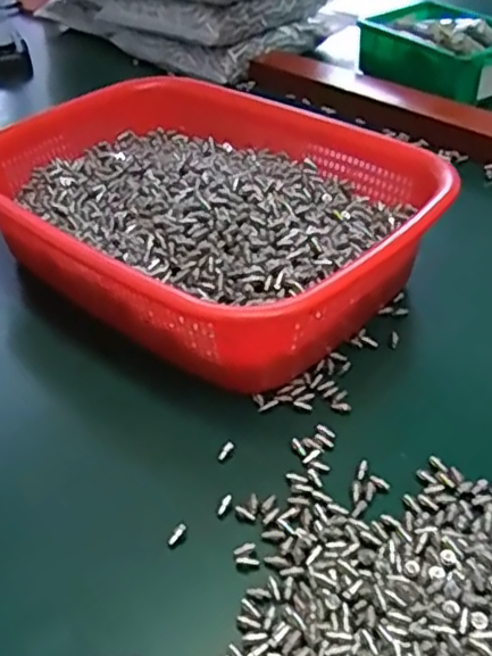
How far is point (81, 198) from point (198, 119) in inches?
4.89

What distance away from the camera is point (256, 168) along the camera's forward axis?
0.47m

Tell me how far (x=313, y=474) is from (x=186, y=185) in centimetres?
20.2

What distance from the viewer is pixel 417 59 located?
65.1 cm

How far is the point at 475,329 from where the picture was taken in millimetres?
418

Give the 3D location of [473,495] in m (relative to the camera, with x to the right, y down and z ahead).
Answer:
(0.103, 0.076, 0.323)

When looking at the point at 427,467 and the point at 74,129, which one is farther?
the point at 74,129

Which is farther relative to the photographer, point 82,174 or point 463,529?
point 82,174

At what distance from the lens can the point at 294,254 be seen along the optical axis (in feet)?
1.31

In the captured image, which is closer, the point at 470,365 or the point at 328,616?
the point at 328,616

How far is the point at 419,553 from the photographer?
298 millimetres

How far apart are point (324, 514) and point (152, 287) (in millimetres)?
131

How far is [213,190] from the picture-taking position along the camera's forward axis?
430mm

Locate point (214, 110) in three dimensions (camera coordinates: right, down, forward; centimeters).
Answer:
(-2.4, -16.5, 53.2)

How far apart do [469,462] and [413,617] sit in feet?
0.30

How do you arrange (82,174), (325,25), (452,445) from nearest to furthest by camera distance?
(452,445) < (82,174) < (325,25)

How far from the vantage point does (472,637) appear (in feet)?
0.86

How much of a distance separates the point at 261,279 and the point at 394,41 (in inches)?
15.61

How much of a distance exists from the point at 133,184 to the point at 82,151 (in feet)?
0.27

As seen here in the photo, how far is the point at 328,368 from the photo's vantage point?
0.39 m

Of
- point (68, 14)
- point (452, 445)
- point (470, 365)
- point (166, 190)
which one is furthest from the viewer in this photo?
point (68, 14)

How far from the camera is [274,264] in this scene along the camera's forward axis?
0.39 m

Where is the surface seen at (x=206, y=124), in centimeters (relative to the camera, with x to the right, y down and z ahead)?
(-3.1, -15.6, 53.7)
